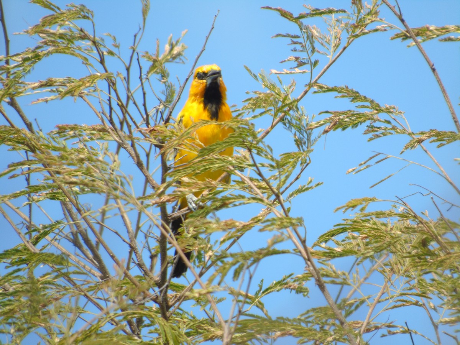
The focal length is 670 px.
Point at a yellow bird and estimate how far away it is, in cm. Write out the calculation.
Position in the image: (206, 134)
Opposite edges: (178, 276), (213, 64)
Size in the image = √((213 − 178)² + (276 − 64)²) = 215 px
True size ≈ 23.1 cm
Distance = focal length × true size / size in the image = 670 × 23.1 / 215 = 72.0 cm
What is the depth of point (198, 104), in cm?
72.4
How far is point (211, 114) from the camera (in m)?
0.712
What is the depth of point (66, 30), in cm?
49.1
